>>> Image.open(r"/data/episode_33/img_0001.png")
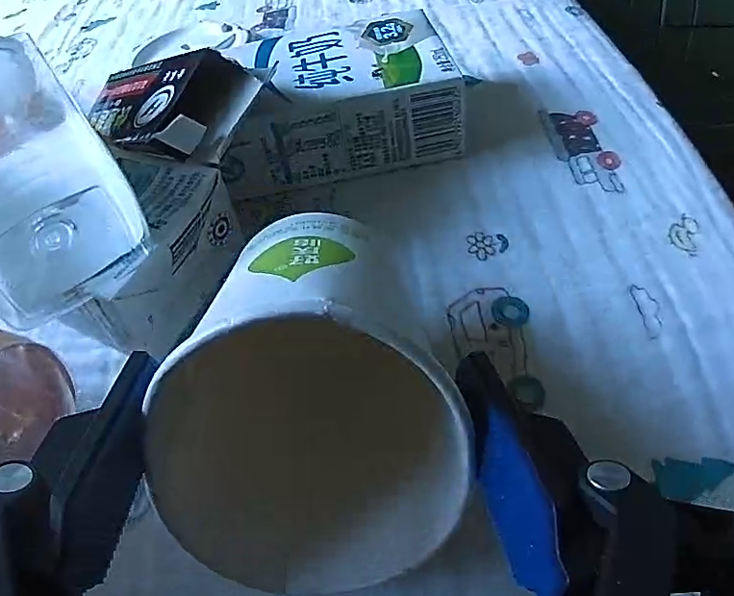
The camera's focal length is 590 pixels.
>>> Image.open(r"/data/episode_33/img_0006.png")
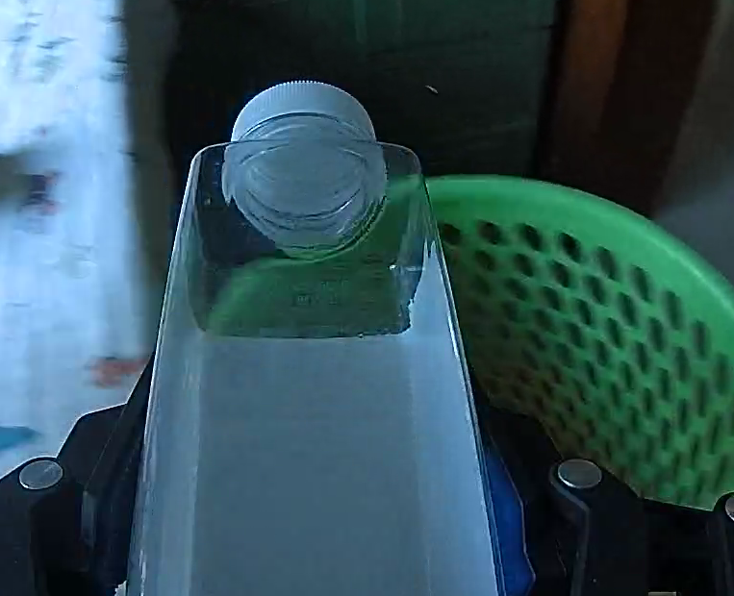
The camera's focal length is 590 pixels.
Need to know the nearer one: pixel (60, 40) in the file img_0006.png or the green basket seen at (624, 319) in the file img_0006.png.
the green basket seen at (624, 319) in the file img_0006.png
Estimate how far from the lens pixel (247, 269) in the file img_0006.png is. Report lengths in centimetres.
12.2 centimetres
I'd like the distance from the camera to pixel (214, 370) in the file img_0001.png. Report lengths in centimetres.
10.7 centimetres
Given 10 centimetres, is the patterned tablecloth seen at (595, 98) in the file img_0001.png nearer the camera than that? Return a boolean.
false
